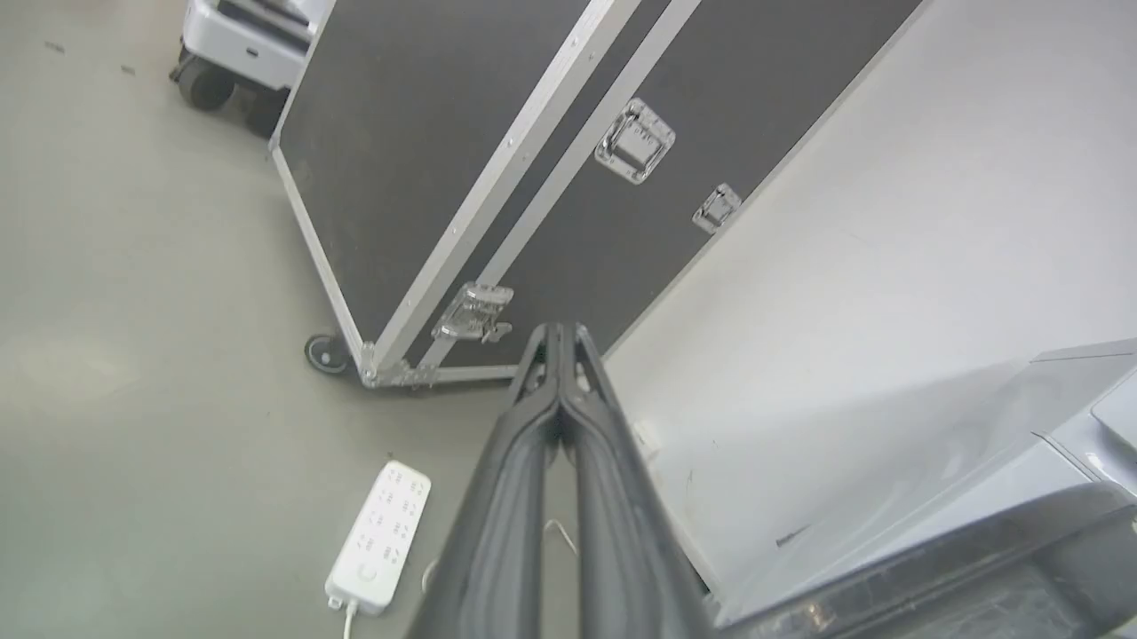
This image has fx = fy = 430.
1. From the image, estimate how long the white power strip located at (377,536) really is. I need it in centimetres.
25.6
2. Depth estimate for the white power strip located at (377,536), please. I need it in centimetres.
69.7
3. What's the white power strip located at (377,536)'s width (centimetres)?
9.9
